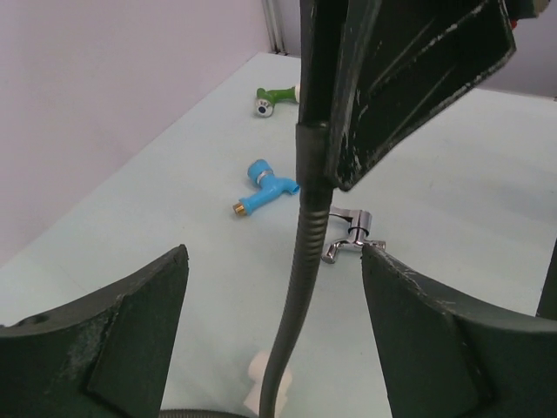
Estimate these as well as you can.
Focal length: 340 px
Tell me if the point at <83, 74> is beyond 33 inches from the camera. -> no
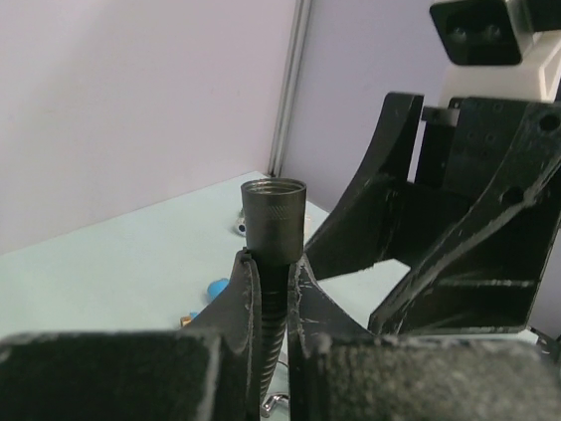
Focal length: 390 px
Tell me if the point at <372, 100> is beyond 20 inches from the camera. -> yes
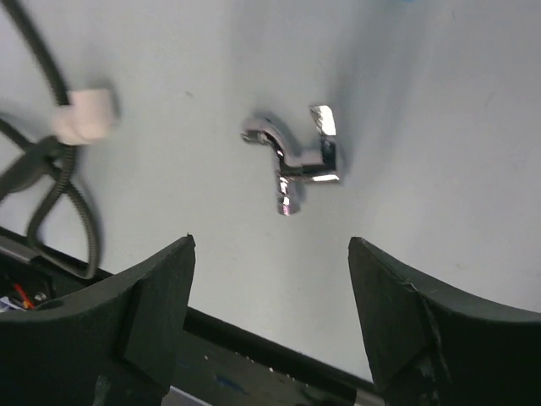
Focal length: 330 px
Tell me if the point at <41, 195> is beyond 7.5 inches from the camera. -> yes
